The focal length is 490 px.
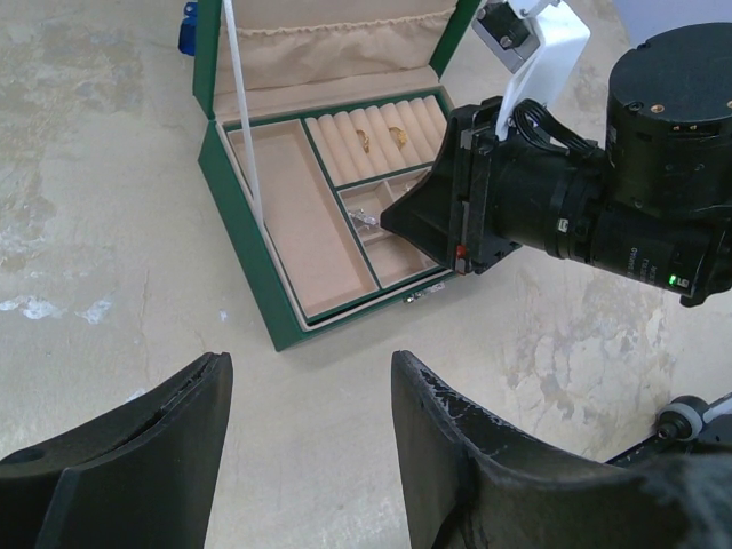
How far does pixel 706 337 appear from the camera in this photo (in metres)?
0.62

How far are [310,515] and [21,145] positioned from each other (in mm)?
340

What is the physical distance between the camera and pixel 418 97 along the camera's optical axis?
1.466ft

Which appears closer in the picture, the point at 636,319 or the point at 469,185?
the point at 469,185

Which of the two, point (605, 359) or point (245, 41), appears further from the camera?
point (605, 359)

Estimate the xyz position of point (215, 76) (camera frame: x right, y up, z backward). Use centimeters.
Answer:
(-10.2, 13.4, -32.7)

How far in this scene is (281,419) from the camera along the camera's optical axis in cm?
36.4

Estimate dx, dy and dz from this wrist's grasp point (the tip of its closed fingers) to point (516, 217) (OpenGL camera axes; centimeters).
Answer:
(10.0, 5.8, -13.1)

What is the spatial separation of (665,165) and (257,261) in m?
0.25

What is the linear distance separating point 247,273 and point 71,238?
12.7 centimetres

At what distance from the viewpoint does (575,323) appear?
1.739ft

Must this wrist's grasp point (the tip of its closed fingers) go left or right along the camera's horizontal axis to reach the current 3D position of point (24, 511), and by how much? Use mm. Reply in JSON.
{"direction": "left", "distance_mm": 17}

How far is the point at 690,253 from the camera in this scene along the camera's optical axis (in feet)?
0.75

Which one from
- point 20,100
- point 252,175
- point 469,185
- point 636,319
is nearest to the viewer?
point 469,185

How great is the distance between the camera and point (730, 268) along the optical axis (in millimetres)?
236

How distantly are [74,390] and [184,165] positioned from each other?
188 mm

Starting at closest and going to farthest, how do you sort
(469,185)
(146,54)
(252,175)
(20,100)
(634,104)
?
(634,104) < (469,185) < (252,175) < (20,100) < (146,54)

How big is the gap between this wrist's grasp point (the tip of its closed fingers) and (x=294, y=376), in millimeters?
240

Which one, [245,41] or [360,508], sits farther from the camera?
[360,508]

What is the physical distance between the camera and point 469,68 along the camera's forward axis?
576 mm

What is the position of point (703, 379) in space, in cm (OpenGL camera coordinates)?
(39.5, -12.3, -59.6)

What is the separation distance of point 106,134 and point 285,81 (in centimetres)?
14.4

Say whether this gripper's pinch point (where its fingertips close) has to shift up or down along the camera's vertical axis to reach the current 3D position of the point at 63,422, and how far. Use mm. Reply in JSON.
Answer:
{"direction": "down", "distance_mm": 69}

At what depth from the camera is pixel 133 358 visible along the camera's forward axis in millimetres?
330

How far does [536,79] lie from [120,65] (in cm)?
32.4

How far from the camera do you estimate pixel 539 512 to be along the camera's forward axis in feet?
0.15

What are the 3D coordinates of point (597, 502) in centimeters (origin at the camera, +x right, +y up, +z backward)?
(1.9, -1.9, -4.1)
